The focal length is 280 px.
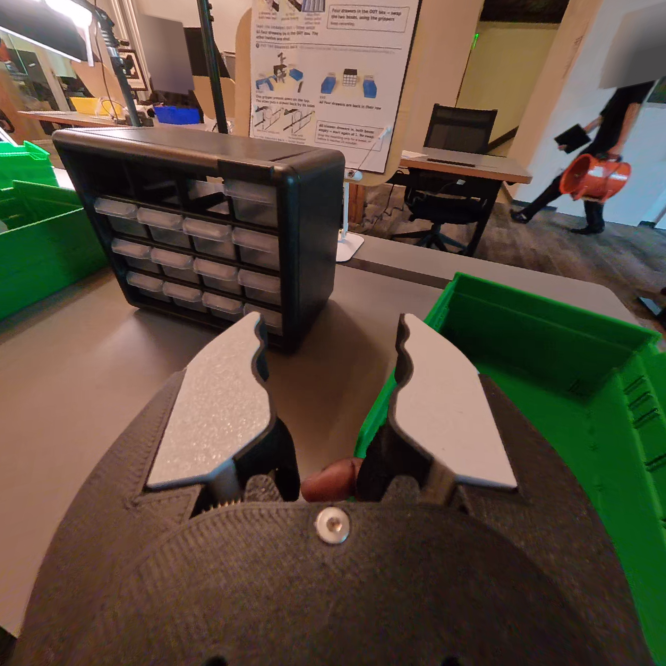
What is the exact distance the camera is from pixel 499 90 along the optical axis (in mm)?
4894

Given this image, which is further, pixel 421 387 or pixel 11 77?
pixel 11 77

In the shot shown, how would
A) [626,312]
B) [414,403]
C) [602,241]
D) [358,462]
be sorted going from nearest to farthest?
[414,403], [358,462], [626,312], [602,241]

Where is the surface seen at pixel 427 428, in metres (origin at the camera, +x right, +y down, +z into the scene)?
(0.024, 0.025, 0.072)

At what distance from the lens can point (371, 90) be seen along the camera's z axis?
463 mm

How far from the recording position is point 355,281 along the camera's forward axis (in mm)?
533

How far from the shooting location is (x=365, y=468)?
0.531ft

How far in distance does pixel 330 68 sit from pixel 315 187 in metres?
0.353

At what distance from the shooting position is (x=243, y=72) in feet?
1.702

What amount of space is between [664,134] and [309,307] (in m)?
5.120

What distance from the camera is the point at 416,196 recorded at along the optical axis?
196.4cm

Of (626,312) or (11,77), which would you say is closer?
(626,312)

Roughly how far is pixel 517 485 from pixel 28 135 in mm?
5779

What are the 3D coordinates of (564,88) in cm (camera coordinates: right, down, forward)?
(267.9, -282.7, 322.8)

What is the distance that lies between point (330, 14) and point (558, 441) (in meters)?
0.684

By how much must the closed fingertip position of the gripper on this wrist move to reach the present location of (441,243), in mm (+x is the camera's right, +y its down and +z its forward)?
(859, -700, 2061)

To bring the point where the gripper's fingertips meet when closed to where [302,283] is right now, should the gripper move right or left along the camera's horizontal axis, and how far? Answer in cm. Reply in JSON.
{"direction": "left", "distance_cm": 3.4}

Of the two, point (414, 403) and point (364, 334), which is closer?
point (414, 403)

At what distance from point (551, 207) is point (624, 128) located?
3993 millimetres

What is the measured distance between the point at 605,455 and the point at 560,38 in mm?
5821

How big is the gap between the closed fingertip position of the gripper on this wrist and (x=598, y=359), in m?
0.357

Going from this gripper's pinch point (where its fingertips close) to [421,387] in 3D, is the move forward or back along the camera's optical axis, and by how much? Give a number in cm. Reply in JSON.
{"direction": "back", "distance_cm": 6.0}

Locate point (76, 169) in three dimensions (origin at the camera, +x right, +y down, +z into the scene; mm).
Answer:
(-270, -173, 294)

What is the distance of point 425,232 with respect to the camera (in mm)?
2291

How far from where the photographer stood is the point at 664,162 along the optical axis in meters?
3.227

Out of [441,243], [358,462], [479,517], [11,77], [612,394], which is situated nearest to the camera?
[479,517]

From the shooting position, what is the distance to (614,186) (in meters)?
0.858
